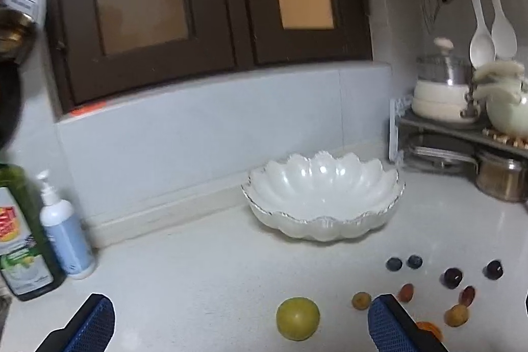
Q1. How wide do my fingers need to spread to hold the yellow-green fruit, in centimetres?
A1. 4.8

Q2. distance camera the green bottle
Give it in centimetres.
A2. 38.0

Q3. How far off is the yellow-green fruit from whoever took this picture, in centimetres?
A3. 30.9

